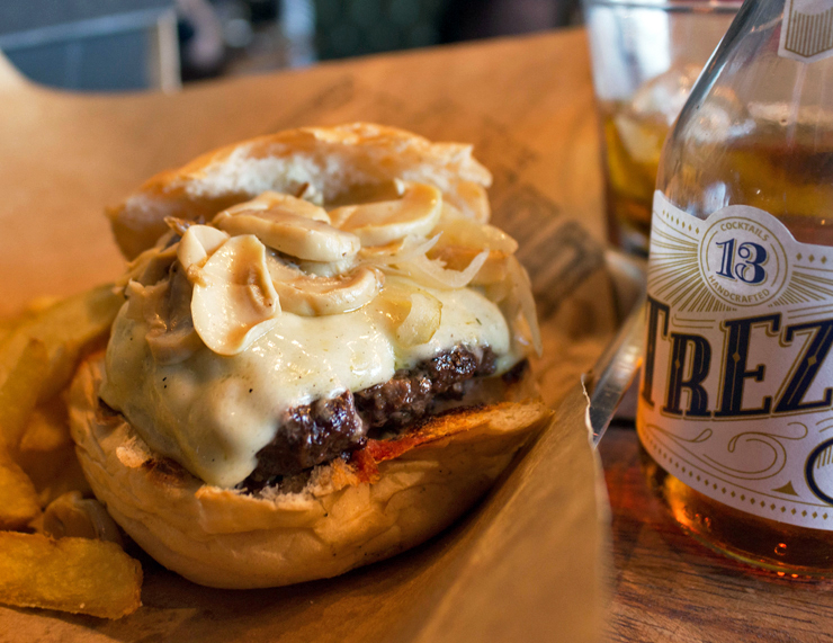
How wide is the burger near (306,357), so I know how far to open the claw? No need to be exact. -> 4 inches.
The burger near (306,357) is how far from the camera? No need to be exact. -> 9 inches.
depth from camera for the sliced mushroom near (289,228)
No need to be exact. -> 9 inches.
